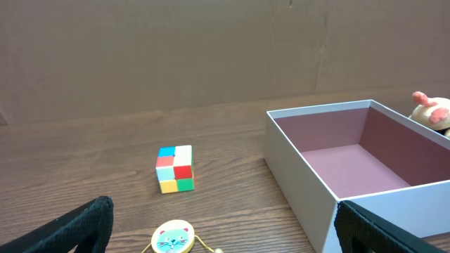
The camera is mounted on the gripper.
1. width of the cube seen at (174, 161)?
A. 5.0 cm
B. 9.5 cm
A
